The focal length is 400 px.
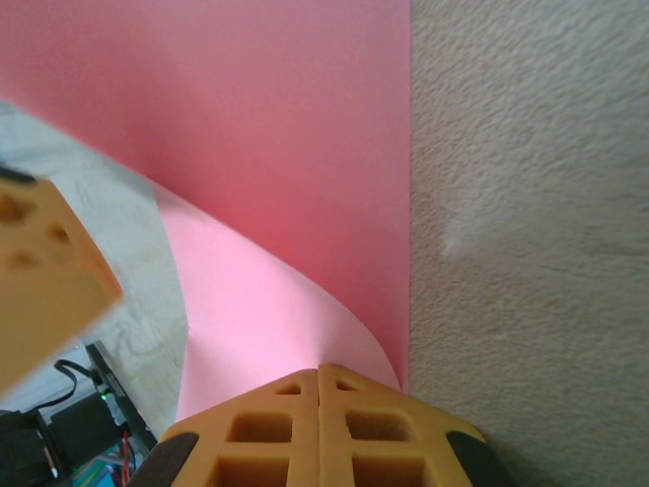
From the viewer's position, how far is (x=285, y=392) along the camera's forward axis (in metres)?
0.080

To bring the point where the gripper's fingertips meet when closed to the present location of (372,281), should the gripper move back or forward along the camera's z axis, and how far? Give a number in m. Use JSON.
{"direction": "back", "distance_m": 0.026}

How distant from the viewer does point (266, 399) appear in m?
0.075

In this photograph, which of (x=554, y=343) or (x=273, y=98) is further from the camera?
(x=273, y=98)

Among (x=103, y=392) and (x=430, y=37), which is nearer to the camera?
(x=430, y=37)

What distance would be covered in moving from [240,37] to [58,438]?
0.478 metres

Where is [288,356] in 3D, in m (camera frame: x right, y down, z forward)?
(-0.009, 0.029, 0.101)

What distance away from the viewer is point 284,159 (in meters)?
0.073

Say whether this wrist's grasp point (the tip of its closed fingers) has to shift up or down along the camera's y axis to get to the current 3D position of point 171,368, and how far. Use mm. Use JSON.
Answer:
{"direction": "down", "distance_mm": 35}

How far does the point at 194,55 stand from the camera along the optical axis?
8.2cm

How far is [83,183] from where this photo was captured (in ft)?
0.682

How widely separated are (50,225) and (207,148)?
4.4 cm

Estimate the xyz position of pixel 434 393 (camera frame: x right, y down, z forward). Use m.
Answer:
(0.019, 0.026, 0.067)

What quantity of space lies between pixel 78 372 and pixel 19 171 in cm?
44.0

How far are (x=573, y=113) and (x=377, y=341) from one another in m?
0.048

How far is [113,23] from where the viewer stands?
104 mm

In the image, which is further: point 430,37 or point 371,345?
point 371,345

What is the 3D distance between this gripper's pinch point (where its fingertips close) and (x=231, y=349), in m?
0.048

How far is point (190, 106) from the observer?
9.1 cm

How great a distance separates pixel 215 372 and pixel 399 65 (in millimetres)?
132

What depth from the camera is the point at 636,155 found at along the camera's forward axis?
36 millimetres

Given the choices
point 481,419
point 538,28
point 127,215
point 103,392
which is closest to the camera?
point 538,28

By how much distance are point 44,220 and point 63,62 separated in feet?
0.250

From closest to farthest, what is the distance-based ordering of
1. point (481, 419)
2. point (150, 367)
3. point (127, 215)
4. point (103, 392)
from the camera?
point (481, 419) < point (127, 215) < point (150, 367) < point (103, 392)

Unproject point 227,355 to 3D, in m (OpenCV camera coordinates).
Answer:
(-0.032, 0.039, 0.135)

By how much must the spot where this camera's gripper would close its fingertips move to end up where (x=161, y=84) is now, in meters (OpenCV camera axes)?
(-0.040, -0.072, 0.003)

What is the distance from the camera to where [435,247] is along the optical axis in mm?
56
